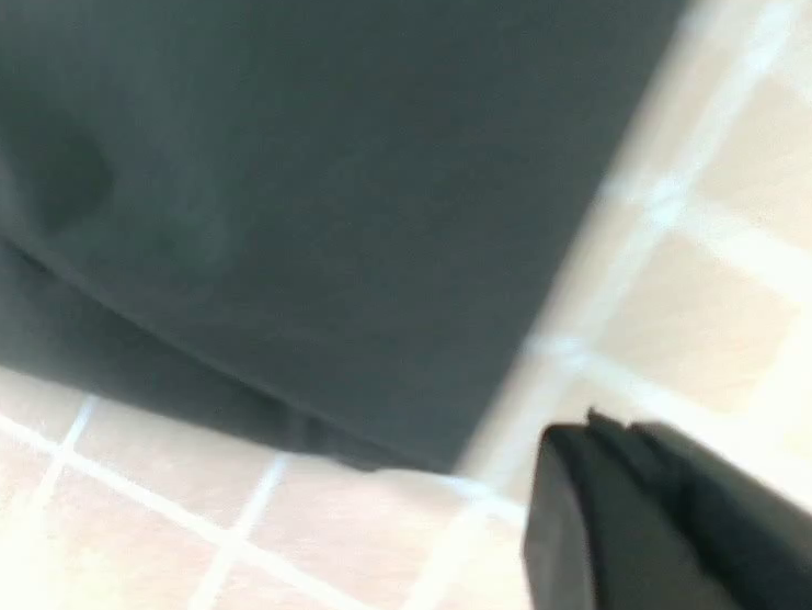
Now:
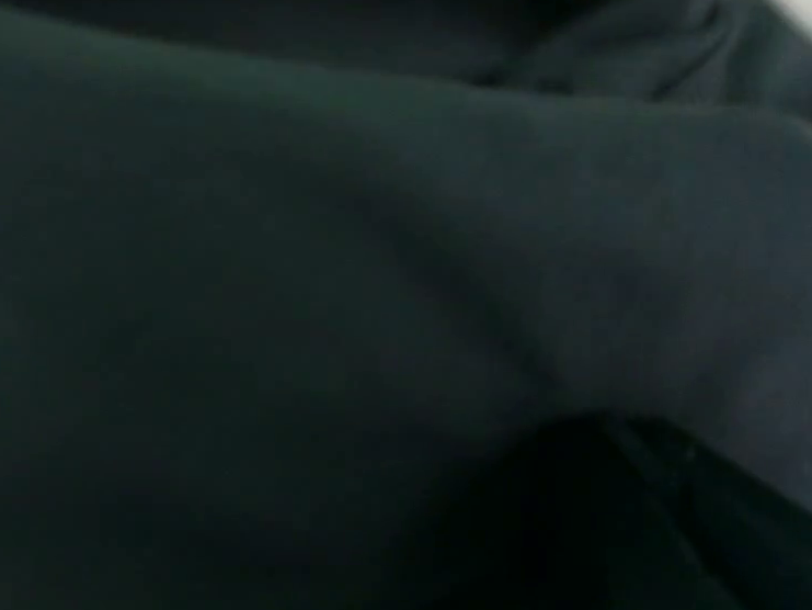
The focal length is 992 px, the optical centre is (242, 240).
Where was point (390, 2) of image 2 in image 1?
out of view
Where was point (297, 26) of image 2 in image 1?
out of view
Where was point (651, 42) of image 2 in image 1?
out of view
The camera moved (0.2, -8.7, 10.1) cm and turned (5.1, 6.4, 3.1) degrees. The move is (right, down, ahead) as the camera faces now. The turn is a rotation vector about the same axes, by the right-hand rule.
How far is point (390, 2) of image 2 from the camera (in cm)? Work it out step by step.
Match in image 1: out of view, so can't triangulate
Depth ~ 14.1 cm
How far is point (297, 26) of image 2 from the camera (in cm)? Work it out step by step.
Match in image 1: out of view, so can't triangulate
Depth ~ 14.0 cm
